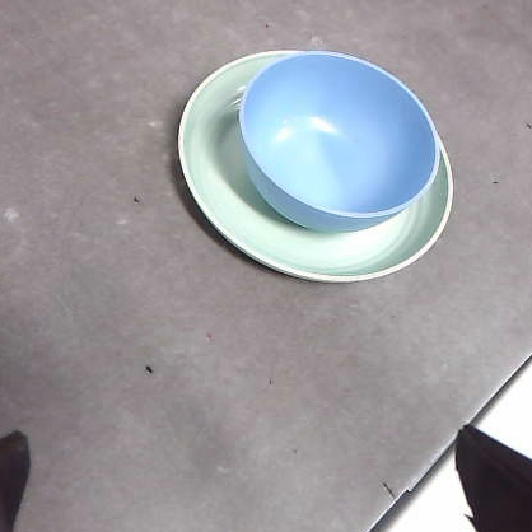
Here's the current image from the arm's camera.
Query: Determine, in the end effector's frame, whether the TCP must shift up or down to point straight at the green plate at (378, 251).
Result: down
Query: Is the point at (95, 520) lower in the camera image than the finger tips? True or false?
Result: True.
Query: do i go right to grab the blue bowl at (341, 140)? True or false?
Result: True.
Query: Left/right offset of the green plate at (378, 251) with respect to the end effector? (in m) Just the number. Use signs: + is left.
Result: -0.092
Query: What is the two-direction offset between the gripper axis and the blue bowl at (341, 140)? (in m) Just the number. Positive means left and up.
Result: (-0.072, 0.035)
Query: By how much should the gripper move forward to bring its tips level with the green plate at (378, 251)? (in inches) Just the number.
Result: 11.3
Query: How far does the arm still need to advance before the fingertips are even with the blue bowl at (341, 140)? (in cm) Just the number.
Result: 34.7
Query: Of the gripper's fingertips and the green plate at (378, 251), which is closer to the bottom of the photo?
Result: The gripper's fingertips.
